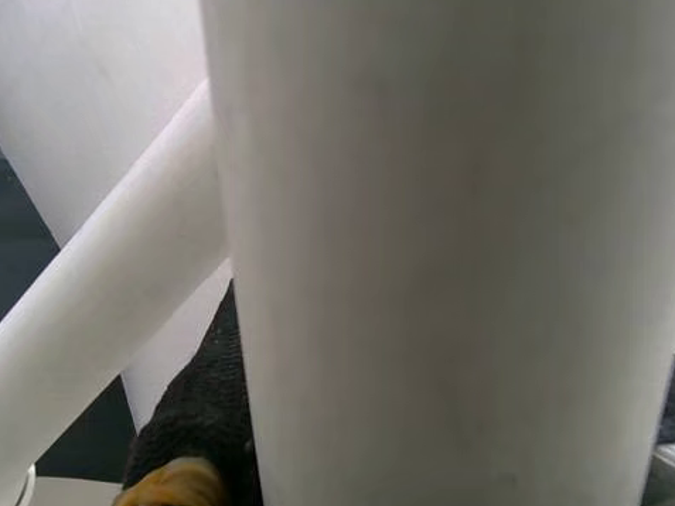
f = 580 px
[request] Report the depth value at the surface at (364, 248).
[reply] 5.0 cm.
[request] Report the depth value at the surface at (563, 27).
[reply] 4.2 cm.
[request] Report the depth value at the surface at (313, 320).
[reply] 5.5 cm.
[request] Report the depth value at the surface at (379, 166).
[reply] 4.8 cm.
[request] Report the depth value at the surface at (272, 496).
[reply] 6.2 cm.
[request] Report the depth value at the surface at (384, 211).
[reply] 4.9 cm.
